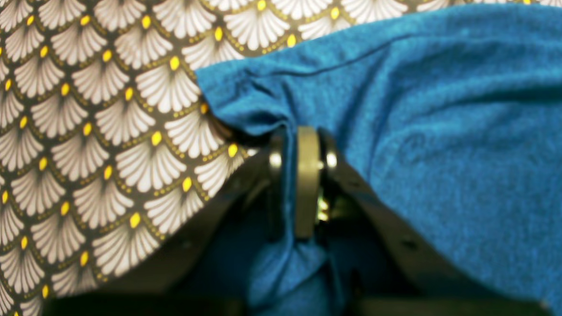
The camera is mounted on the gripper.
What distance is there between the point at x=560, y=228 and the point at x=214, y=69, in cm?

17 centimeters or so.

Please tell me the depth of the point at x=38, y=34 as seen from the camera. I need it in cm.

Its depth is about 15 centimeters.

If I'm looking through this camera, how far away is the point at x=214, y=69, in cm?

Around 13 centimeters.

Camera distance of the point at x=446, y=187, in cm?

Looks like 11 centimeters.

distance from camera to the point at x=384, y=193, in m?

The point at x=384, y=193 sits about 0.11 meters away.

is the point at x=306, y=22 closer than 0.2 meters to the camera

yes

